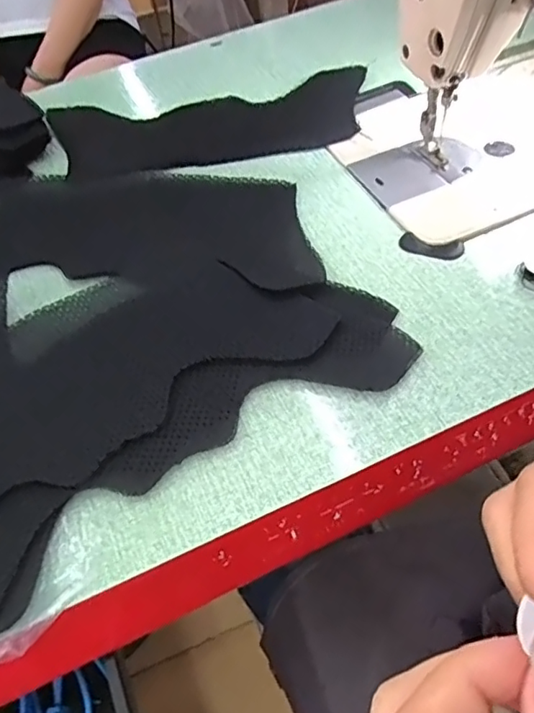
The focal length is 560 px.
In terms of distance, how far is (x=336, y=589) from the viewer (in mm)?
463

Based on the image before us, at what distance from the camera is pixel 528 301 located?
0.351 meters

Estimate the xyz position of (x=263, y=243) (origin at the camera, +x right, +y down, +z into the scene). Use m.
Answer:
(-0.002, -0.080, 0.396)

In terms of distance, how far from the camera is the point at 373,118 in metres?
0.468

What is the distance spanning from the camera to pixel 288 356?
0.332 meters

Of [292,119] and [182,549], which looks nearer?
[182,549]

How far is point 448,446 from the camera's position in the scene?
0.311 meters

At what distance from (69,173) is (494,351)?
365 mm

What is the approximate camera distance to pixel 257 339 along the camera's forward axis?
0.338m

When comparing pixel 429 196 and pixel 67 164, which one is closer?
pixel 429 196

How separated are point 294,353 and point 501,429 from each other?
127 millimetres

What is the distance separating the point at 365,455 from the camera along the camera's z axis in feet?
0.983

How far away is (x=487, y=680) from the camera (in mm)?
133

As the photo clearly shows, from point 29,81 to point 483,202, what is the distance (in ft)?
2.967

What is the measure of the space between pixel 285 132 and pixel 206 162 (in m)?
0.073

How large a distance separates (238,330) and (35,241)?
0.181 meters

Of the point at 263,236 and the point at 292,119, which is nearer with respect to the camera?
the point at 263,236

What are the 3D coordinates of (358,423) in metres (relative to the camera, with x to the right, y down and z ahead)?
(0.051, 0.037, 0.312)

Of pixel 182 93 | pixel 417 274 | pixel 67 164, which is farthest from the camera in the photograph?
pixel 182 93

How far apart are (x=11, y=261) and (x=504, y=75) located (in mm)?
451

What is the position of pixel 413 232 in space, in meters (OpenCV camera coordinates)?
(0.104, -0.088, 0.395)

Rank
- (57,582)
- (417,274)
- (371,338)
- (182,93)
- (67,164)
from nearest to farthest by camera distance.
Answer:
(57,582)
(371,338)
(417,274)
(67,164)
(182,93)

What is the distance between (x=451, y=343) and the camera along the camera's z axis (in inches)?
13.34
